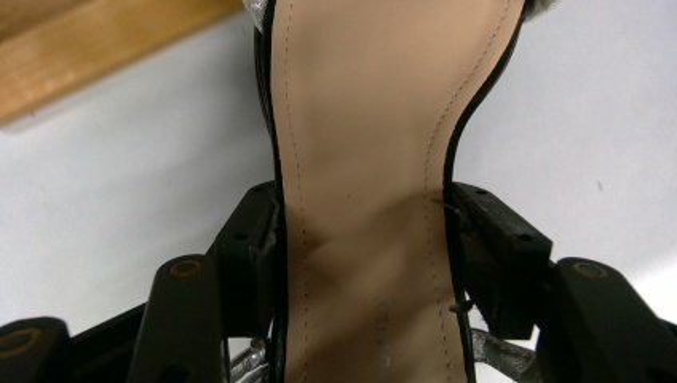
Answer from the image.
Question: Tell me the distance from the viewpoint to the point at <617, 75>. Give it in cm. Round it.
Answer: 15

Question: Need depth of the point at <419, 248> from the camera. Give it in cm. Round it.
Answer: 9

Question: Give me the range from the camera to the point at <537, 281>. Give it in cm. Round it.
Answer: 7

